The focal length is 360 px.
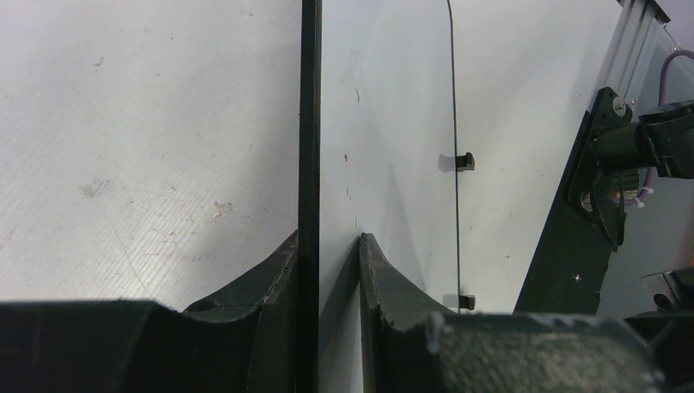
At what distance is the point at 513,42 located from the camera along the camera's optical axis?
1.506ft

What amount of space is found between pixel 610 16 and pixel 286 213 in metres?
0.596

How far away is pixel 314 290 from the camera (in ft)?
0.366

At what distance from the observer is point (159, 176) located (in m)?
0.288

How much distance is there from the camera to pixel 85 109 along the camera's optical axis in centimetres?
27.2

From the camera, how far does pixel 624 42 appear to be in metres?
0.552

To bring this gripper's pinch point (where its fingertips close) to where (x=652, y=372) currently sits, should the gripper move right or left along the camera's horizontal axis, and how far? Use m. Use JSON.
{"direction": "right", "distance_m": 0.032}

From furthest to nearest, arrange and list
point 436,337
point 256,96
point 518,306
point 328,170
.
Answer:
point 518,306 → point 256,96 → point 328,170 → point 436,337

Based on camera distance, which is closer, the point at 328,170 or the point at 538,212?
the point at 328,170

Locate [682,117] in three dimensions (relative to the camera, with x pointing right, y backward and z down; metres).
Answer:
(0.372, -0.386, -0.092)

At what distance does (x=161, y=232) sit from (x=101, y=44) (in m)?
0.158

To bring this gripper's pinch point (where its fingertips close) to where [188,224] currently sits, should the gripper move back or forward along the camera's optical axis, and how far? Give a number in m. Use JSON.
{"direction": "forward", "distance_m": 0.145}

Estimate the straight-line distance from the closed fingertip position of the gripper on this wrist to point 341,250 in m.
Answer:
0.022

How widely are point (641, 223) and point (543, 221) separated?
0.205 m

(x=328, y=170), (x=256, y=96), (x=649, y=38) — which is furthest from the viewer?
(x=649, y=38)

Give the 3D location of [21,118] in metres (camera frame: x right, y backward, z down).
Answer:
(-0.238, -0.257, -0.061)

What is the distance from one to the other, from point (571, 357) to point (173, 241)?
304 millimetres

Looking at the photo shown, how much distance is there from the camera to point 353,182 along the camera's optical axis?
14.5 cm

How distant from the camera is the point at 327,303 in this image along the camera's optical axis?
4.56 inches

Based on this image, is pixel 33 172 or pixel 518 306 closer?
pixel 33 172

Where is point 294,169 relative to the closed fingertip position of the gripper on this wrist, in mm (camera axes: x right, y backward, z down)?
(-42, -183, -46)

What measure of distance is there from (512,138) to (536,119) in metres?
0.055

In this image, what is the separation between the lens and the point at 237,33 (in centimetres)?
32.2

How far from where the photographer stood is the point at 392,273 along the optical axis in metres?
0.100

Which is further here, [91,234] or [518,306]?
[518,306]

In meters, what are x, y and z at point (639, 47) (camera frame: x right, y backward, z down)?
(0.476, -0.565, -0.249)

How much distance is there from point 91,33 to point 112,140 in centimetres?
8.7
